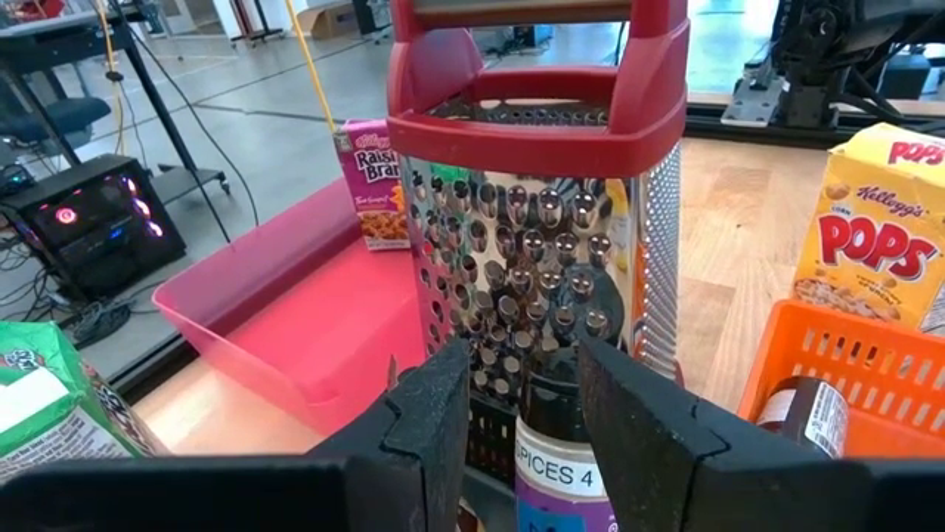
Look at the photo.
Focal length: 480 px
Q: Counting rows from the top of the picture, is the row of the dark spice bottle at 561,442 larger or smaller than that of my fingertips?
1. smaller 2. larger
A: 2. larger
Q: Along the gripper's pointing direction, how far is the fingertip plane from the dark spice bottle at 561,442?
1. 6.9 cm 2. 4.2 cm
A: 2. 4.2 cm
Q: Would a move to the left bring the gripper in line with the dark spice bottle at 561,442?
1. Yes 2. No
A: 2. No
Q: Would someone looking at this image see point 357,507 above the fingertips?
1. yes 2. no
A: 2. no
